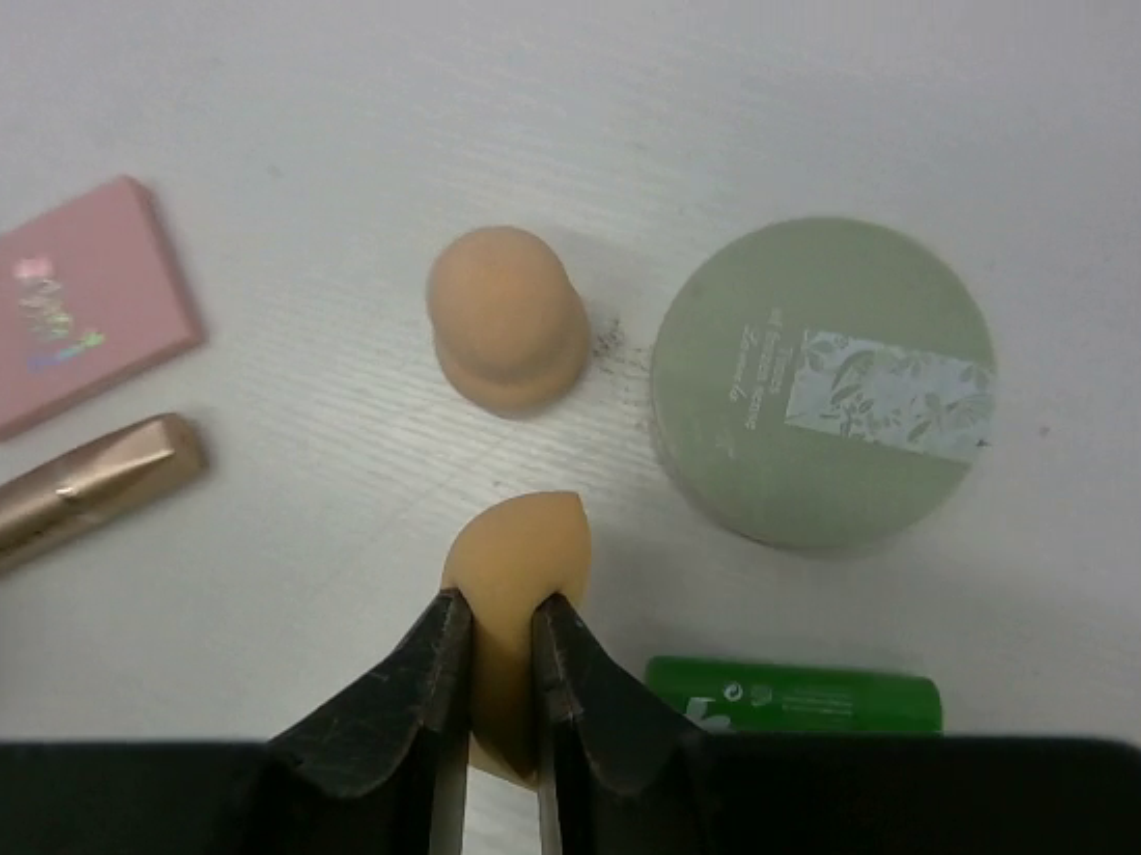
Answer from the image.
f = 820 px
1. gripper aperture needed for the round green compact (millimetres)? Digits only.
75
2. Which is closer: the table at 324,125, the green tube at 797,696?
green tube
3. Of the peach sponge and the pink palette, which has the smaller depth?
peach sponge
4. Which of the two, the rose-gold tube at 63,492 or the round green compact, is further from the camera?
rose-gold tube
